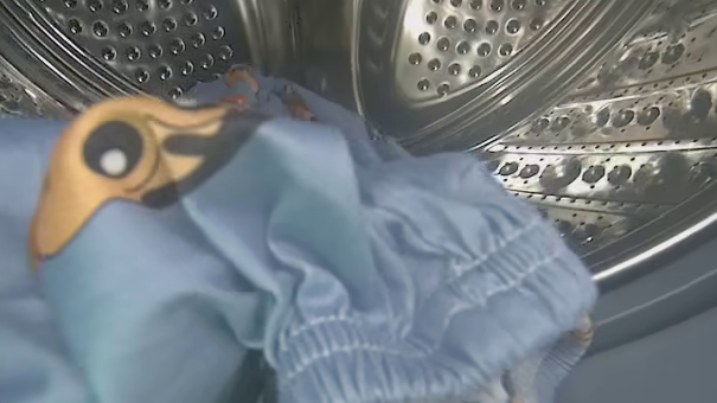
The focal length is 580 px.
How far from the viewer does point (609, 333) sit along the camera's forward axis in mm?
180

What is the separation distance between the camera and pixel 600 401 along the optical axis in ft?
0.536

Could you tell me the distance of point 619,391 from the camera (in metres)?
0.163

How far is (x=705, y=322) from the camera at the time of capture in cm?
16.4

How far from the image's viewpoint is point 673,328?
0.553ft

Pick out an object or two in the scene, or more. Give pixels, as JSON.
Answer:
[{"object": "light blue clothes", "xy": [168, 309]}]
